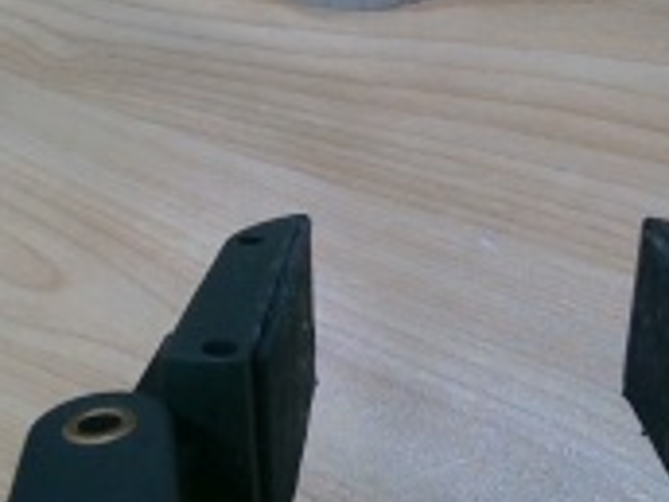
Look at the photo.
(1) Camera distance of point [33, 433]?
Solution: 2.8 in.
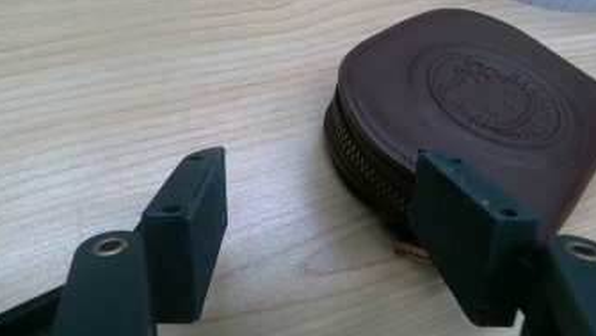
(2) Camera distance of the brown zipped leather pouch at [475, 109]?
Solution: 5.2 in.
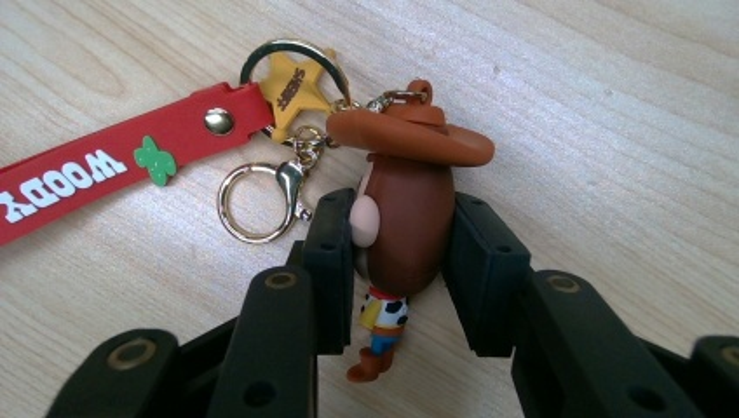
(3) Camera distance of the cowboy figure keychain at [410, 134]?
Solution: 2.9 in.
